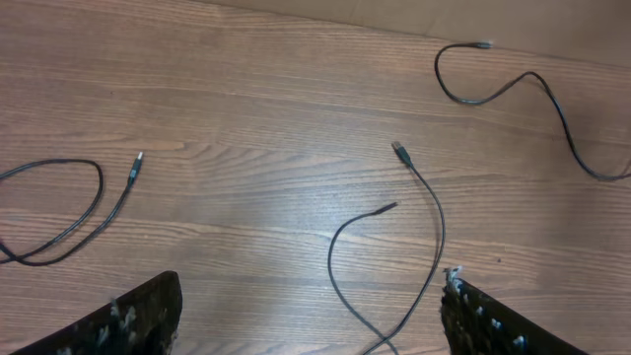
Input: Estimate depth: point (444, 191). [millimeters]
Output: Approximately 543 mm.
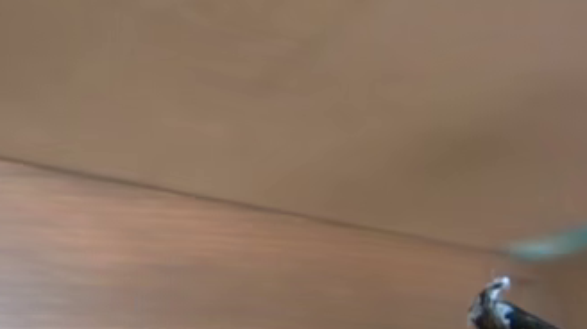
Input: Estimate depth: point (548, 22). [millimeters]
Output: Approximately 459 mm.
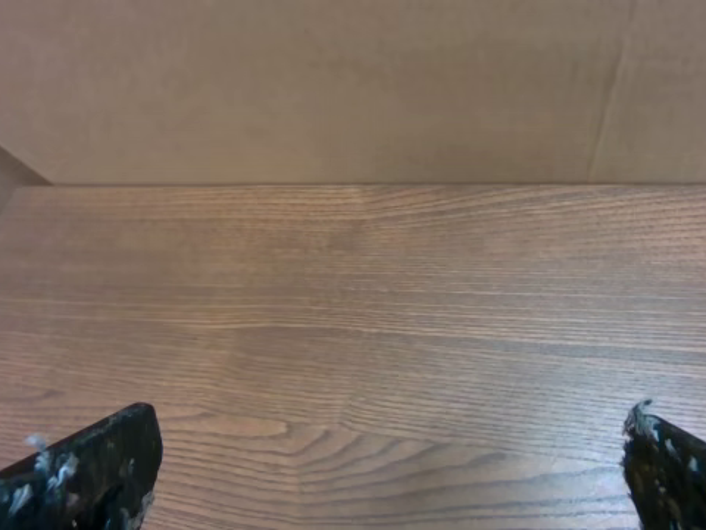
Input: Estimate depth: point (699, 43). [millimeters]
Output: Approximately 301 mm.
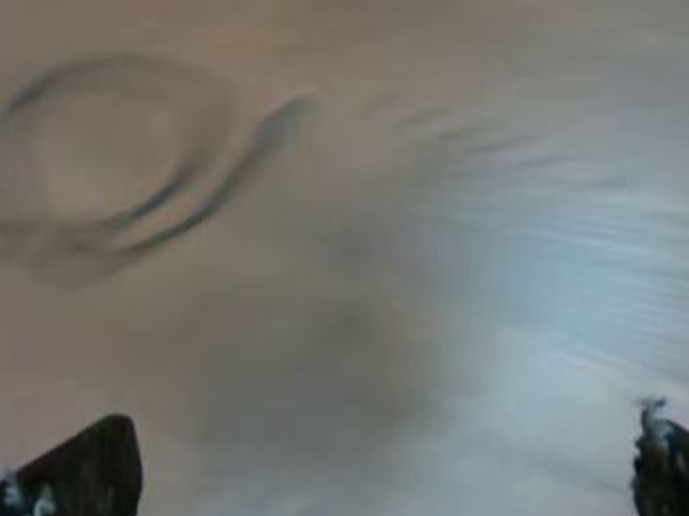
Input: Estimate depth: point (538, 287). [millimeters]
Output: Approximately 430 mm.
